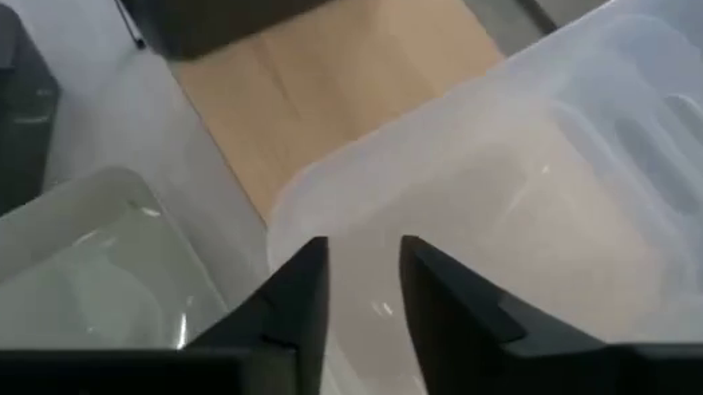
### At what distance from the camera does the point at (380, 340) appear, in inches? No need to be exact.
9 in

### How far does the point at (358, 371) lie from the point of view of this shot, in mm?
230 mm

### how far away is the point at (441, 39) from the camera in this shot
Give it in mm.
303 mm

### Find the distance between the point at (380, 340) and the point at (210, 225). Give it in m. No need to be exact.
0.21 m

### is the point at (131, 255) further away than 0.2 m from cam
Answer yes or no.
yes

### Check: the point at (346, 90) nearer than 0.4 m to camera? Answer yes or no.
yes

